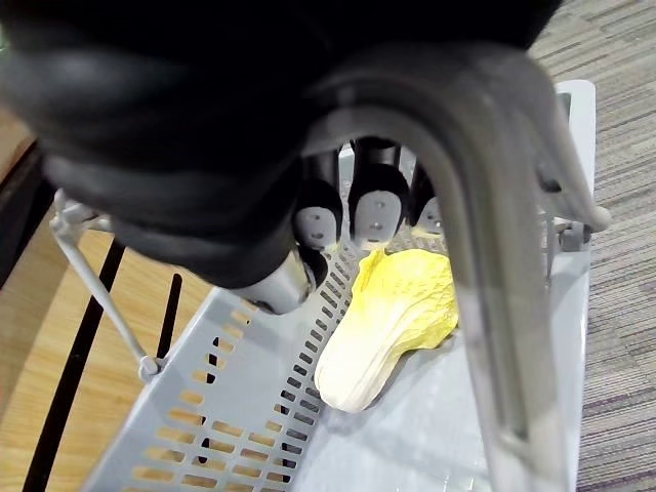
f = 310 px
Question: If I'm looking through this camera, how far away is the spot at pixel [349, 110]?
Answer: 2.1 inches

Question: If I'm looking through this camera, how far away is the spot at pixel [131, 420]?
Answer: 7.9 inches

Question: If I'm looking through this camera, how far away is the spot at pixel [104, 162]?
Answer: 2.0 inches

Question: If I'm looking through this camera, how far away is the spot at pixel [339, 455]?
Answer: 10.8 inches

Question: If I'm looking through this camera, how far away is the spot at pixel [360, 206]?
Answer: 3.8 inches

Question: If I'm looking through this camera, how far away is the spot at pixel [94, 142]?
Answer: 1.9 inches

